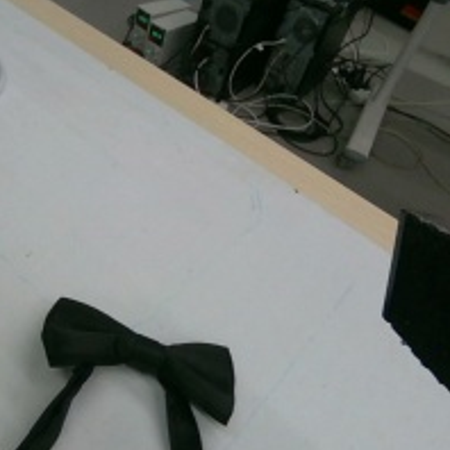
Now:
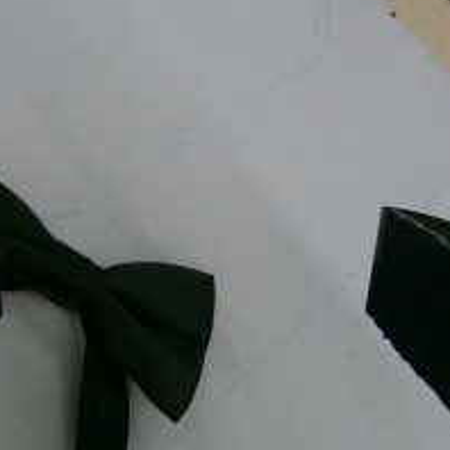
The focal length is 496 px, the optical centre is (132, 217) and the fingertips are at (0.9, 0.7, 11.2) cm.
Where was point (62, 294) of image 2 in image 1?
[147, 363]
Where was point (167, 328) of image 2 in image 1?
[208, 377]
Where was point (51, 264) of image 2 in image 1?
[138, 346]
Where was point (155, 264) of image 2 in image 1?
[194, 344]
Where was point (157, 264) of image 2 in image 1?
[195, 344]
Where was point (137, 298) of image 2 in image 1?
[188, 361]
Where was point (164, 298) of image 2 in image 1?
[203, 360]
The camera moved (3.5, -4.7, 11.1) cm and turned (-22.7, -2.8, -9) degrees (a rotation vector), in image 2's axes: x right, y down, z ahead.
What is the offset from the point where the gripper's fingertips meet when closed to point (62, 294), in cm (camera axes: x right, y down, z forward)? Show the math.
Same point in image 1: (147, 363)
Lens distortion: small
Without the rotation = (147, 363) rotated by (22.7, 2.8, 9) degrees = (164, 166)
Parallax in y = 166 - 294 = -128 px
Pixels from centre = 166 - 217 = -51 px
Depth = (focal length * move down - pixels from centre * move ahead) / parallax = (496 * (-4.7) - (-51) * 11.1) / (-128) = (-2331.2 - (-566.1)) / (-128) = -1765.1 / (-128) = 13.8 cm
Right of the camera = (x - centre x) * depth / focal length = (62 - 132) * 13.8 / 496 = -1.9 cm
Down from the camera = (y - centre y) * depth / focal length = (294 - 217) * 13.8 / 496 = 2.1 cm
From the fingertips = (right, down, depth) - fingertips = (-1.9, 2.1, 13.8) - (0.9, 0.7, 11.2) = (-2.8, 1.4, 2.6) cm
Between the fingers? no
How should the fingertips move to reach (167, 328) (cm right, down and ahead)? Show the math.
Same point in image 1: (208, 377)
Lens distortion: small
Without the rotation = (208, 377) rotated by (22.7, 2.8, 9) degrees = (219, 188)
Parallax in y = 188 - 328 = -140 px
Pixels from centre = 188 - 217 = -29 px
Depth = (focal length * move down - pixels from centre * move ahead) / parallax = (496 * (-4.7) - (-29) * 11.1) / (-140) = (-2331.2 - (-321.9)) / (-140) = -2009.3 / (-140) = 14.4 cm
Right of the camera = (x - centre x) * depth / focal length = (167 - 132) * 14.4 / 496 = 1.0 cm
Down from the camera = (y - centre y) * depth / focal length = (328 - 217) * 14.4 / 496 = 3.2 cm
From the fingertips = (right, down, depth) - fingertips = (1.0, 3.2, 14.4) - (0.9, 0.7, 11.2) = (0.1, 2.5, 3.2) cm
Between the fingers? no
